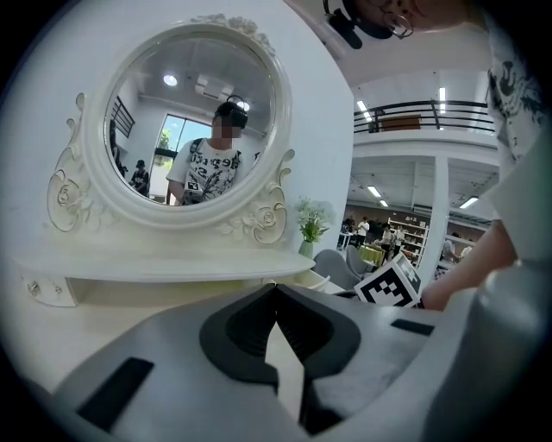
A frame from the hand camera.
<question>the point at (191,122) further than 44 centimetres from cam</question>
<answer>No</answer>
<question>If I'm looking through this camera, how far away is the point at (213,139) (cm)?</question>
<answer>Approximately 27.8 centimetres.</answer>
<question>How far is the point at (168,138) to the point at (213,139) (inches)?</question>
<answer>Approximately 4.3 inches.</answer>
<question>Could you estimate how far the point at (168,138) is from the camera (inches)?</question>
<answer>Estimated at 8.6 inches.</answer>
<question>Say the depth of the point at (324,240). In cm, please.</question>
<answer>Approximately 71.0 centimetres.</answer>
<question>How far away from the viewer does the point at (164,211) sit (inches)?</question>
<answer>Maybe 8.9 inches.</answer>
